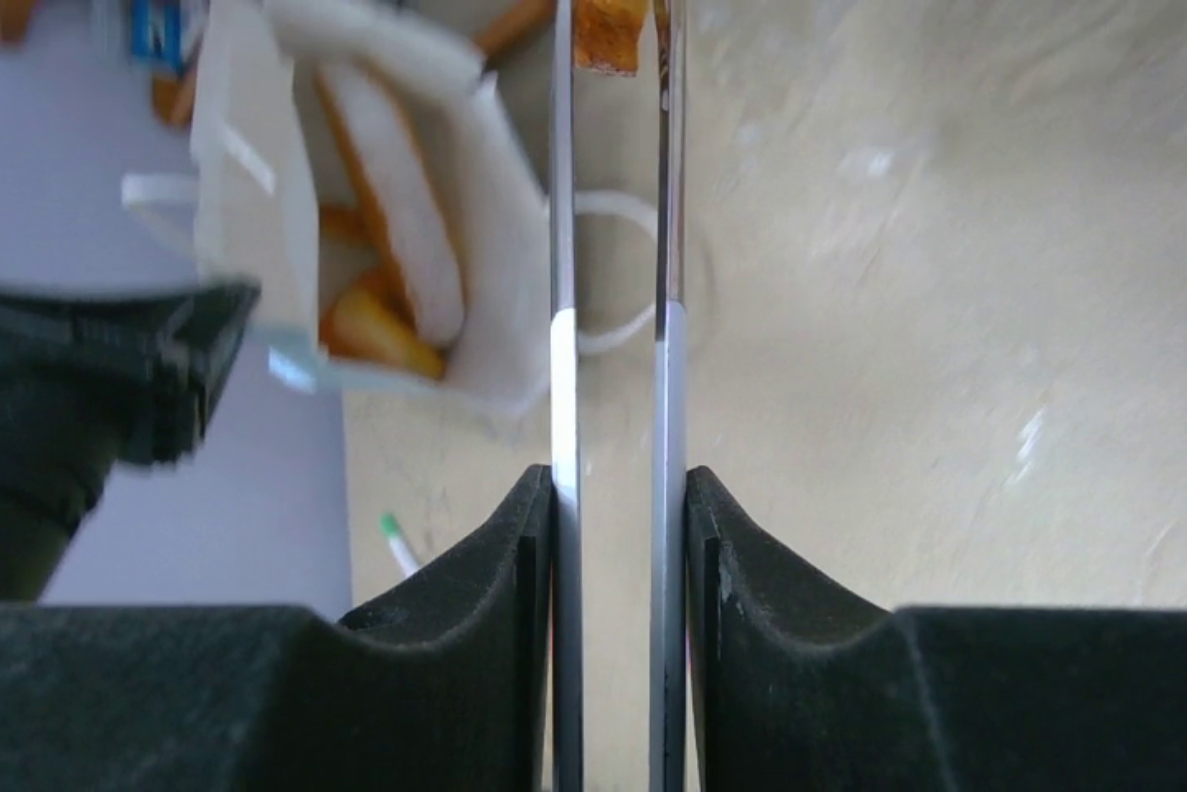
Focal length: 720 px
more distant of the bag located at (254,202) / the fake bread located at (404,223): The fake bread.
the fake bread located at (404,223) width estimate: 4.7 cm.
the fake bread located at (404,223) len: 18.6 cm.
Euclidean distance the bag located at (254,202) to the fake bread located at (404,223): 9.4 cm.
